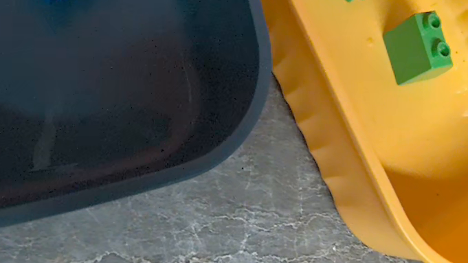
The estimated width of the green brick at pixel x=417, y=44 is 3.2 centimeters.
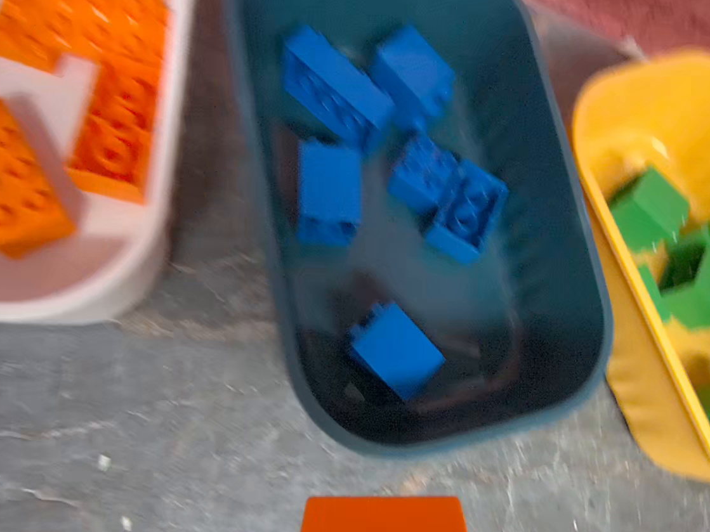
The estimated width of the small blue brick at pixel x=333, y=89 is 3.6 centimeters.
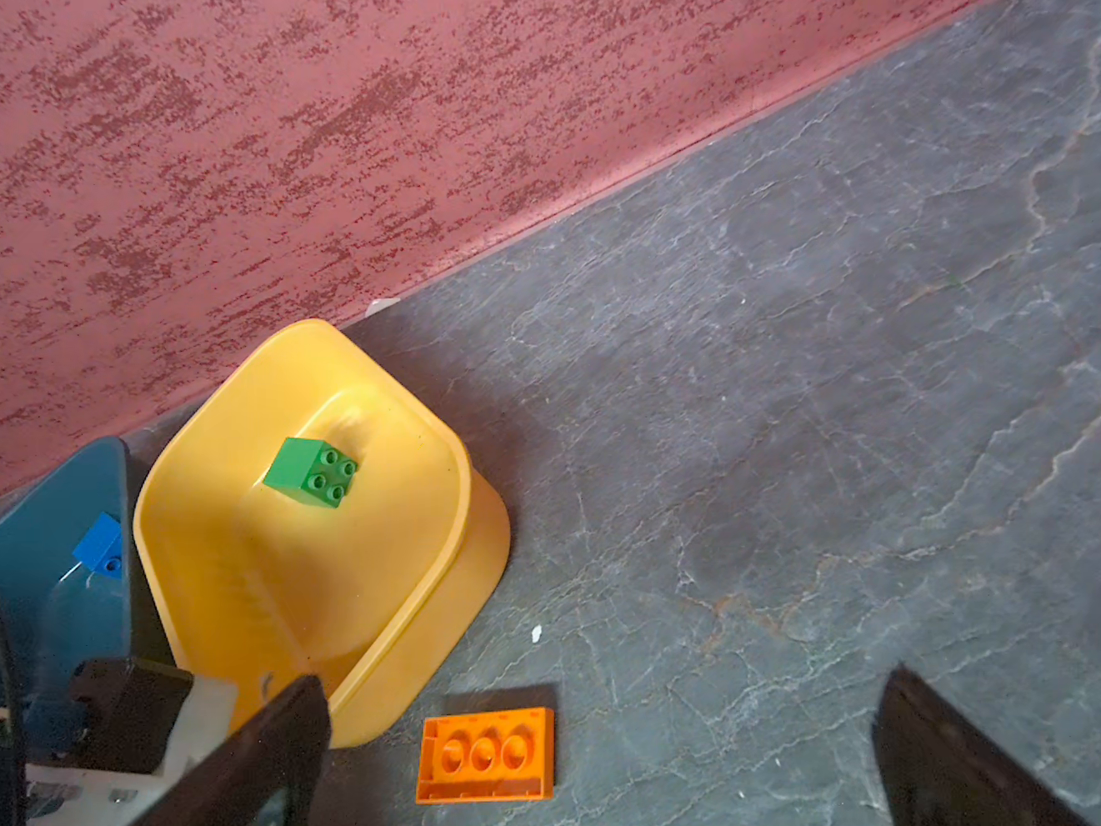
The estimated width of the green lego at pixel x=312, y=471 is 5.1 centimeters.
